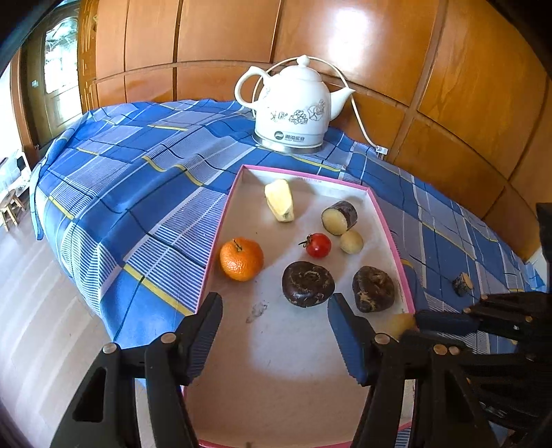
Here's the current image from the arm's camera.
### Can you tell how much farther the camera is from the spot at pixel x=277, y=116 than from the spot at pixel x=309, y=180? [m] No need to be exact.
Approx. 0.05 metres

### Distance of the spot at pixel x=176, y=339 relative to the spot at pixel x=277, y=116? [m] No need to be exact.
Approx. 0.37 metres

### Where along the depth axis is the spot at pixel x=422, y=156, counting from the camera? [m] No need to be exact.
Approx. 0.43 metres

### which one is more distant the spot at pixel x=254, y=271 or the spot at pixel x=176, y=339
The spot at pixel x=254, y=271

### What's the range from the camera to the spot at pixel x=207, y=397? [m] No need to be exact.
Approx. 0.12 metres

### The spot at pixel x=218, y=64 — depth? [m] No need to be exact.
Approx. 0.47 metres

